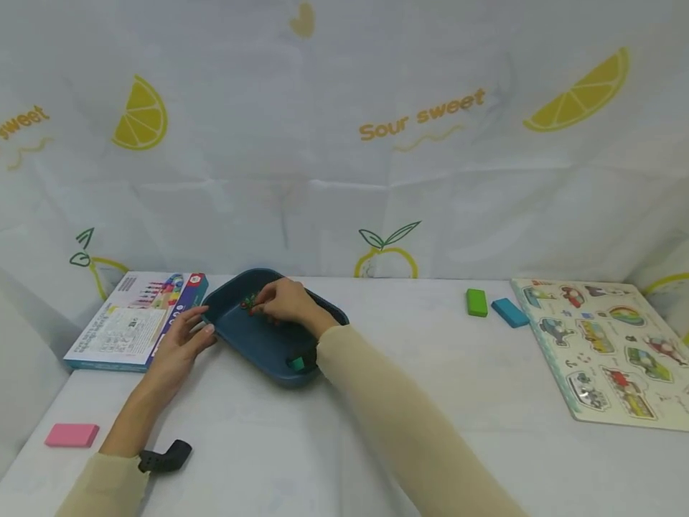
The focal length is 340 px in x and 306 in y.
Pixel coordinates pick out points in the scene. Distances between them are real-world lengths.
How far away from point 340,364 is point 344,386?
2.9 centimetres

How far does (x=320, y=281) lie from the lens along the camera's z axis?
0.714 m

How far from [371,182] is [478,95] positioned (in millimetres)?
182

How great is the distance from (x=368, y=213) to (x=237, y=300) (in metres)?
0.306

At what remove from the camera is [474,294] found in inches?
26.21

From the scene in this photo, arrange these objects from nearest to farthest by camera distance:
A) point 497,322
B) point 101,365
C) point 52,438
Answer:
point 52,438 < point 101,365 < point 497,322

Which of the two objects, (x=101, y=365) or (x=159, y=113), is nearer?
(x=159, y=113)

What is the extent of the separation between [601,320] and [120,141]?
33.72 inches

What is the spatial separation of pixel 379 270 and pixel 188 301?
0.378 m

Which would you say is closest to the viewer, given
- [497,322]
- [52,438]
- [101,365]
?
[52,438]

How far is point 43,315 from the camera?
1.574 ft

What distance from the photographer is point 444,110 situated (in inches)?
18.52

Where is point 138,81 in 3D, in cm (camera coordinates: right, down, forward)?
(-27.2, -26.0, 41.6)

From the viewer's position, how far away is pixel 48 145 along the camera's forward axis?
18.64 inches

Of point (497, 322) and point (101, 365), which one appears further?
point (497, 322)

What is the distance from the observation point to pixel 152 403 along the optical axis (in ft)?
1.383

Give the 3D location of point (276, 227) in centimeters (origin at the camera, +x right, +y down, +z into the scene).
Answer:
(-12.7, -6.4, 61.6)

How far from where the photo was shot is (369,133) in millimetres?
474

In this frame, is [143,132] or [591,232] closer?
[143,132]

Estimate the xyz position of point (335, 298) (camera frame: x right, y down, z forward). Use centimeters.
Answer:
(-1.9, 9.0, 68.2)

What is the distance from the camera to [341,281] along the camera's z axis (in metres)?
0.719

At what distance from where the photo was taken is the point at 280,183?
551 millimetres

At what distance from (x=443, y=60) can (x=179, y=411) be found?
638 millimetres
